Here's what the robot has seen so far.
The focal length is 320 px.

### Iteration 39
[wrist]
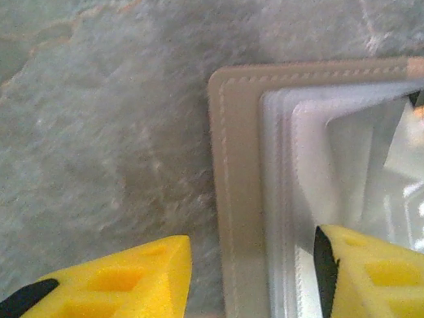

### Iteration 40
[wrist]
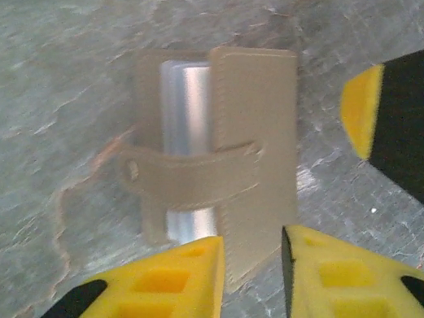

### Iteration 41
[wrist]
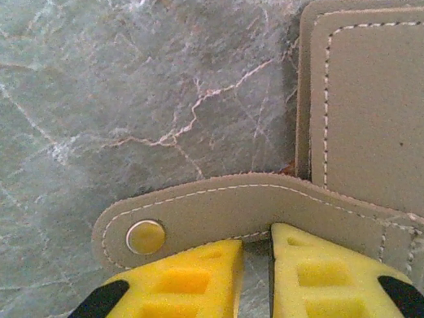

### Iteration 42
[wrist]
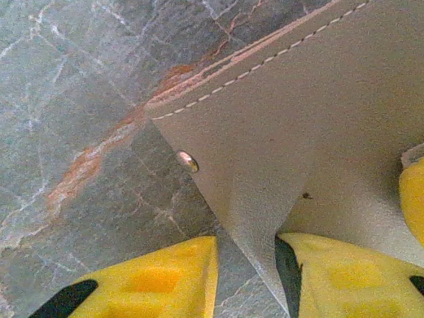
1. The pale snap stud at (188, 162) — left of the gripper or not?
Yep
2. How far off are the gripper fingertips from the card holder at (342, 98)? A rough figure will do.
Close to 2 inches.
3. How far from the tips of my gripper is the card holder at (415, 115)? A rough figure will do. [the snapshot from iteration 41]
The gap is 2 inches.
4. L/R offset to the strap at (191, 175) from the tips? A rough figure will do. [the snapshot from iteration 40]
1 inch left, more or less.
